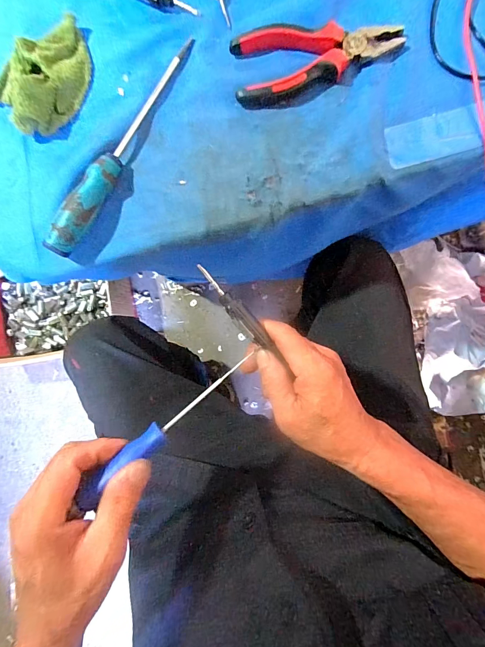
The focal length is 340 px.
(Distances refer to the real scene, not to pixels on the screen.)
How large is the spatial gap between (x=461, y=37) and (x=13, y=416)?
1232 mm

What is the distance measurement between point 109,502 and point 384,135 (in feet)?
1.286

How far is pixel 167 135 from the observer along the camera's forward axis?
34.2 cm

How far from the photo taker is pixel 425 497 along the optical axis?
10.62 inches

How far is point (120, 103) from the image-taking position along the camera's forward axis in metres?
0.341

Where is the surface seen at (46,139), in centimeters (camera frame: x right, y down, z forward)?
(-20.1, -18.8, 34.7)

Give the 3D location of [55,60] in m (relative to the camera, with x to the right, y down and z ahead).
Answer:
(-0.181, -0.255, 0.329)

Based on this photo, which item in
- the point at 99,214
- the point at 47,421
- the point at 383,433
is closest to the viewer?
the point at 383,433

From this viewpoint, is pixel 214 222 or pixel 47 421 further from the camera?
pixel 47 421

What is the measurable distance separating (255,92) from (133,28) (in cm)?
14.8

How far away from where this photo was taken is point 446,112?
32.1 cm

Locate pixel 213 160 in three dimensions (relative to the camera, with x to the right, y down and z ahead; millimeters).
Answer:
(-29, -162, 337)

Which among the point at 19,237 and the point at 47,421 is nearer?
the point at 19,237

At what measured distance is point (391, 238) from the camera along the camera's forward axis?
55.9cm

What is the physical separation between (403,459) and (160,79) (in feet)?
1.385

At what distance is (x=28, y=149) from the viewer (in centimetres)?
34.9

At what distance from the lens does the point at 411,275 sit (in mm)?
855

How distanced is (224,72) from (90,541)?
0.419 metres

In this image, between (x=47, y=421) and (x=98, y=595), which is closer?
(x=98, y=595)

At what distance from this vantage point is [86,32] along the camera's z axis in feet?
1.144

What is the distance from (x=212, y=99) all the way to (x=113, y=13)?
137 millimetres

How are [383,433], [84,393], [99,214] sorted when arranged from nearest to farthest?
[383,433] < [99,214] < [84,393]

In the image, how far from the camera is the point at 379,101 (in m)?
0.325
